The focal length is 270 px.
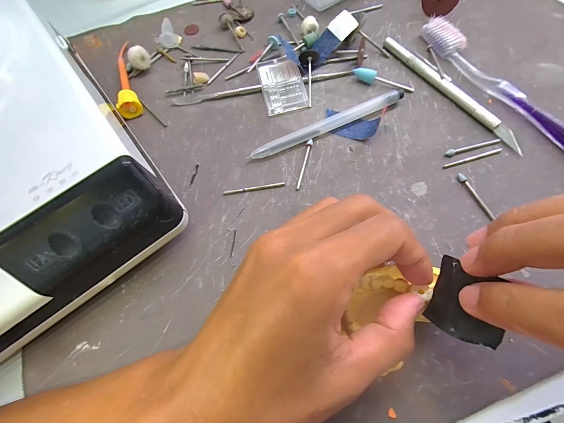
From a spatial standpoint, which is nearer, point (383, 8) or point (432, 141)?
point (432, 141)

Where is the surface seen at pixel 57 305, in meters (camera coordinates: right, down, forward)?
(-0.117, 0.049, 0.142)

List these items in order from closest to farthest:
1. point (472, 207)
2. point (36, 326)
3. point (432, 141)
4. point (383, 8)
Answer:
point (36, 326) → point (472, 207) → point (432, 141) → point (383, 8)

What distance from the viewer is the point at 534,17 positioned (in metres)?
0.243

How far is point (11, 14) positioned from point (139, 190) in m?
0.150

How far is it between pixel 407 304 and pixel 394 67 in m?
0.197

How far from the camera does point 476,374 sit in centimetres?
15.0

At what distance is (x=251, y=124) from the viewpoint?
0.216 meters

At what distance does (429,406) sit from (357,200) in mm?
118

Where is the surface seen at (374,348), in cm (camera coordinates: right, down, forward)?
(4.1, 6.0, 12.0)

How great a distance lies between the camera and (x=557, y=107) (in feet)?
0.686

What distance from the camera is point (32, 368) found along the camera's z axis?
0.161 meters

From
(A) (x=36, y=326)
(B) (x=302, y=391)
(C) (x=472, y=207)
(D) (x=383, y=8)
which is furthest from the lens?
(D) (x=383, y=8)

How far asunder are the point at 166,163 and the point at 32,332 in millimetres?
126

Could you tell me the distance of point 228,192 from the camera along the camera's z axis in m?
0.196

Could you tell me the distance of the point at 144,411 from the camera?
0.358 feet

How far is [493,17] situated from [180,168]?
304mm

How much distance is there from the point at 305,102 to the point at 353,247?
152mm

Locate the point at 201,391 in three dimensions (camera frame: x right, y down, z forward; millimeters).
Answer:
(-31, 70, 106)

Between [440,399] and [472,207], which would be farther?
[472,207]

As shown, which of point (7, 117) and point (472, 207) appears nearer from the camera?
point (7, 117)

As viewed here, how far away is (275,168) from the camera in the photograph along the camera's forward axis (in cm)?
20.2

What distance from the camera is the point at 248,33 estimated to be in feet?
0.829
